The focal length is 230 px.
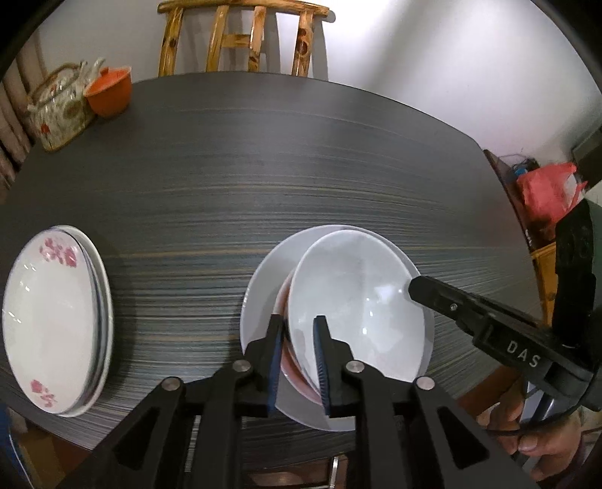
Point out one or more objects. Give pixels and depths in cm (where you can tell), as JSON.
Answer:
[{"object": "flowered plates", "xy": [53, 320]}, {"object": "wide white plate", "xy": [263, 286], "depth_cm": 14.4}, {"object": "white bowl", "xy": [358, 301], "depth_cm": 14.8}]

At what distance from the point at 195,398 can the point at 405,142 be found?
0.451 meters

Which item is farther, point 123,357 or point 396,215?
point 396,215

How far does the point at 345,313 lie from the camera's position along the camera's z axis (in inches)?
5.65

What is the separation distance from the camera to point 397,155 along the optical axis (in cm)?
32.4

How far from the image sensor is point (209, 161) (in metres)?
0.236

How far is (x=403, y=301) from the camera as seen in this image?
0.487 feet

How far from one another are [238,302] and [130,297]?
0.103 meters

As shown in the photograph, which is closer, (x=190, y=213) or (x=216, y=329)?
(x=216, y=329)

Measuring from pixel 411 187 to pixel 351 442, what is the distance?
33.7 centimetres

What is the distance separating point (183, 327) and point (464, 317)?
205 millimetres

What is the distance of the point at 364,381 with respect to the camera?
0.068 m

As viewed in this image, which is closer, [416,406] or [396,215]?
[416,406]

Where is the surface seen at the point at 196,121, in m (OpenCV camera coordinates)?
(-0.136, -0.187, 0.256)

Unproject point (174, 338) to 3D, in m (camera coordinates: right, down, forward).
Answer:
(-0.102, 0.067, 0.168)

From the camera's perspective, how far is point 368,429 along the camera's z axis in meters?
0.048

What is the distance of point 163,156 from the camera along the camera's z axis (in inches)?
8.88

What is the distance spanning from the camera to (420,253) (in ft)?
0.859
